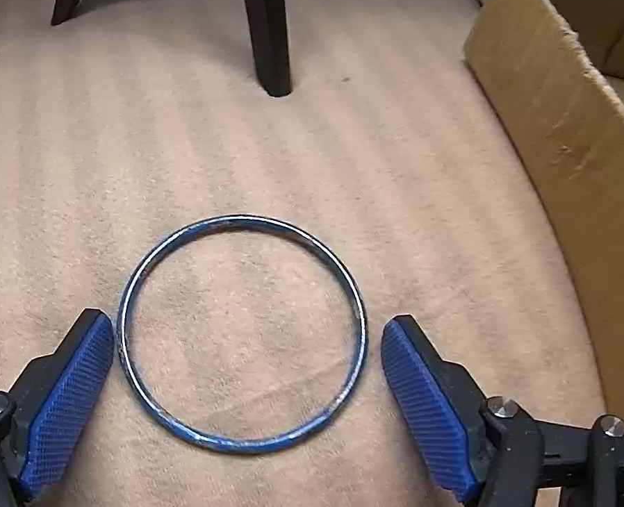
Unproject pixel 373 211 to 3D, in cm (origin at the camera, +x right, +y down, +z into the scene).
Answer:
(2.1, -1.4, 14.4)

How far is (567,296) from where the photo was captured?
145 millimetres

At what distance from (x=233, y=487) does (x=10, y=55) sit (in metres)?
0.196

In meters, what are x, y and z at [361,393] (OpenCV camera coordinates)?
(0.015, 0.040, 0.117)

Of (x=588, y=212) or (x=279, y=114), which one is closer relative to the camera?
(x=588, y=212)

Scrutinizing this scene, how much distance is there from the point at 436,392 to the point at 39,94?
17.3cm

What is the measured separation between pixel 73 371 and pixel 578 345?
16.3cm

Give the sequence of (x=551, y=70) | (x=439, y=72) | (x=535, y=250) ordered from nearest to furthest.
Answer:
(x=551, y=70)
(x=535, y=250)
(x=439, y=72)

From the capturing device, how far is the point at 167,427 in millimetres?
101

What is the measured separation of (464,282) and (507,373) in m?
0.035

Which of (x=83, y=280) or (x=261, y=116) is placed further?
(x=261, y=116)

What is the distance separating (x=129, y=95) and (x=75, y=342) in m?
0.101

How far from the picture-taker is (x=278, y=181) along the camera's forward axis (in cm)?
14.2

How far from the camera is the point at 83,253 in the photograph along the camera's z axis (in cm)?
11.7

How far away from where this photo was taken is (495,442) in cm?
7.4

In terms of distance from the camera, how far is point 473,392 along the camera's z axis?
86mm

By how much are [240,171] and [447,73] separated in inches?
4.64

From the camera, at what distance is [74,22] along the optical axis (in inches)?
6.28

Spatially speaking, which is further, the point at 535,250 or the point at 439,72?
the point at 439,72

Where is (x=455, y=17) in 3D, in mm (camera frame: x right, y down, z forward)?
(90, -134, 215)

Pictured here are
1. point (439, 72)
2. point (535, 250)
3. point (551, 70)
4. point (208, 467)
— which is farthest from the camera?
point (439, 72)

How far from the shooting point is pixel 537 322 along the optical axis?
13.8 centimetres

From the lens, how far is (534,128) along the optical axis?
0.151 meters
